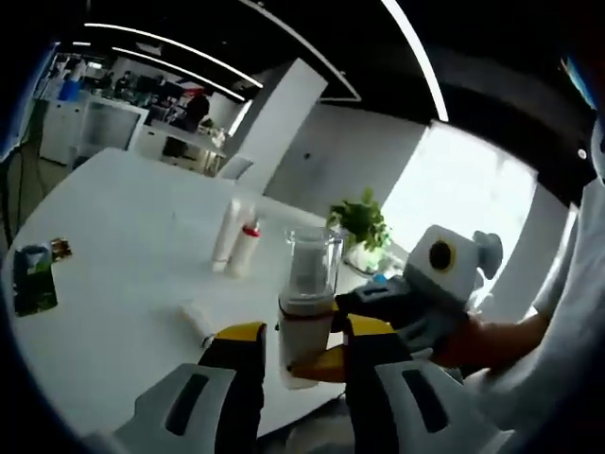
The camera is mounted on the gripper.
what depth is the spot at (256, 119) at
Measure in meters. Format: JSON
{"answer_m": 2.469}
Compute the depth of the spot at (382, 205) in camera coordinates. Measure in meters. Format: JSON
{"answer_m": 2.530}
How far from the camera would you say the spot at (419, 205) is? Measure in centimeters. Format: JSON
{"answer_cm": 221.5}
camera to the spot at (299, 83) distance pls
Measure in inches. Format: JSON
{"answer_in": 96.0}
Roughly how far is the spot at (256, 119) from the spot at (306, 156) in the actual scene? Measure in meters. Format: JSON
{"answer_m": 1.256}
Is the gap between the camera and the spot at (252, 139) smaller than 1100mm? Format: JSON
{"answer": false}
